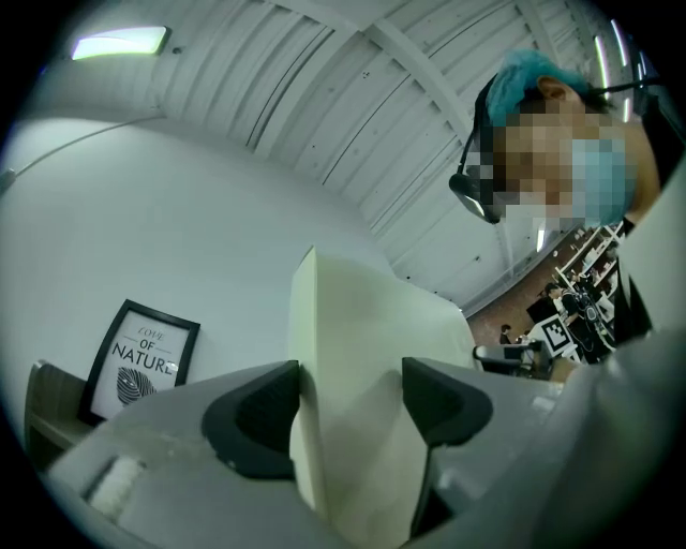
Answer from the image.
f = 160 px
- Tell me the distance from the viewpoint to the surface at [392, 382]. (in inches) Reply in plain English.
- Along the camera's viewing axis, the surface at [392, 382] is 4.3 in out.
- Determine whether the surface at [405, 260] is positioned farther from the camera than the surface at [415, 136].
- Yes.
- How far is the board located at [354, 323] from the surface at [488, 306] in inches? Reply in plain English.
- In the real scene, the board located at [354, 323] and the surface at [488, 306] are separated by 231.8 in, point to point.
